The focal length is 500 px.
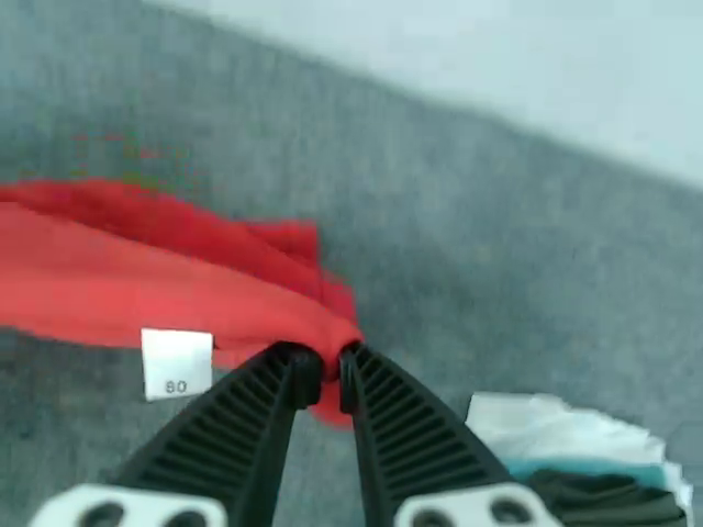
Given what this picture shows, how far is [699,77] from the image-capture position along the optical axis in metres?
0.333

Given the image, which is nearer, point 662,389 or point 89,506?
point 89,506

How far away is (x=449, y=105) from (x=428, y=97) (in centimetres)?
1.7

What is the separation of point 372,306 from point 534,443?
4.86 inches

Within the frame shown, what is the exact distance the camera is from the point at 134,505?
0.236ft

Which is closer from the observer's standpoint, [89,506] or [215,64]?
[89,506]

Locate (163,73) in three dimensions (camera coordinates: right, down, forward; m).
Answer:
(-0.122, -0.123, 0.334)

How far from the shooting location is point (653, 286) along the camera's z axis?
1.169 feet

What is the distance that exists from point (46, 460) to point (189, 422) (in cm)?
22.8

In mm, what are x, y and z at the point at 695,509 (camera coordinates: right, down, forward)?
(226, 164, 319)

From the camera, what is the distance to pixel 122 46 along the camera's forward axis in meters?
0.335

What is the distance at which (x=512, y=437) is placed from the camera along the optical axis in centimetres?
29.5

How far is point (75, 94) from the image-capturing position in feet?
1.052

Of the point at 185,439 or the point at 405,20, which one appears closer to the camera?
the point at 185,439

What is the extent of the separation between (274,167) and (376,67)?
0.109 m

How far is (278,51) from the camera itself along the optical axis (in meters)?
0.353

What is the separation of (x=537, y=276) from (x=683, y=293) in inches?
4.49

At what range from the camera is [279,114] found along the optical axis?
1.115ft

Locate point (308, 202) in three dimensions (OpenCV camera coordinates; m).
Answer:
(-0.025, -0.036, 0.326)

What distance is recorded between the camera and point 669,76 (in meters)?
0.338

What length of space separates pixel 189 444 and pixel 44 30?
349 mm
